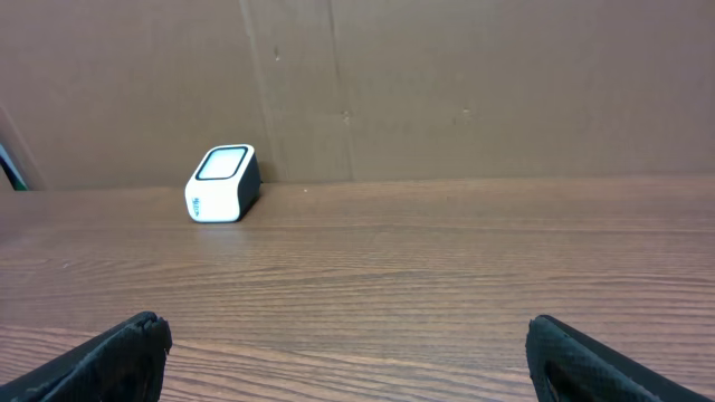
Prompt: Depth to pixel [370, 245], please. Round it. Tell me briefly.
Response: I'd estimate 46 cm.

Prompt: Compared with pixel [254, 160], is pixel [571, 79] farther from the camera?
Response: No

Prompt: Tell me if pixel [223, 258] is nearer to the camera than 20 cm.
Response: No

